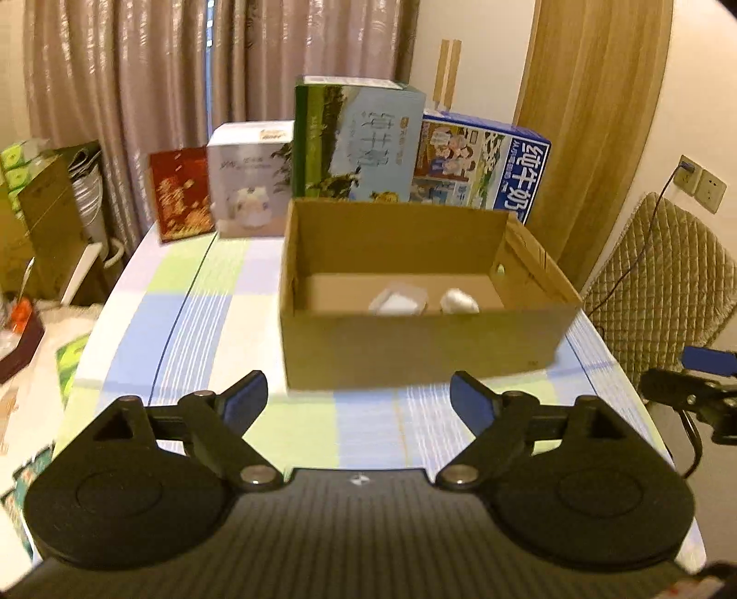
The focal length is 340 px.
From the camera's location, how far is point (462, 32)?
760mm

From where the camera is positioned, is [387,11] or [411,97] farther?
[387,11]

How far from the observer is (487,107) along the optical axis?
728mm

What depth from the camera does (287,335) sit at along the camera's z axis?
12.06 inches

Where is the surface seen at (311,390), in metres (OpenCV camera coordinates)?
(-0.055, 0.112, 0.378)

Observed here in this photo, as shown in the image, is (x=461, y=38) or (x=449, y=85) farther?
(x=449, y=85)

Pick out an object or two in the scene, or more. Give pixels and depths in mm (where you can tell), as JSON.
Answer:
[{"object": "table", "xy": [194, 323], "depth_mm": 435}, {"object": "green milk carton", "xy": [357, 143], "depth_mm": 510}, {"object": "blue milk carton", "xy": [479, 168], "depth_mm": 599}, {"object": "white box", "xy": [251, 180], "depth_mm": 520}, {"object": "padded chair", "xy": [659, 286]}, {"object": "red box", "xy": [182, 194], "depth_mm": 516}]

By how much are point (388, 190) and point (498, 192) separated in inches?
9.35

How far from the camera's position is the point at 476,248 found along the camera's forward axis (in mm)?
532

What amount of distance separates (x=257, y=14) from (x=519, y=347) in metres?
1.420

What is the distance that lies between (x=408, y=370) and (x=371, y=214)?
222 mm

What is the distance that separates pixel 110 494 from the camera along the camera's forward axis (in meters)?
0.043

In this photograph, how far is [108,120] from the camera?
1041mm

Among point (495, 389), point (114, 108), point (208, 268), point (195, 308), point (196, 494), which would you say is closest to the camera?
point (196, 494)

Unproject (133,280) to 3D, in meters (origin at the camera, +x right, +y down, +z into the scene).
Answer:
(-0.372, -0.020, 0.477)

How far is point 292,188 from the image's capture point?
1.784 feet

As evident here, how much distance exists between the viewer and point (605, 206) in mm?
823

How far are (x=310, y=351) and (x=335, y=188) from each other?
32.8 cm
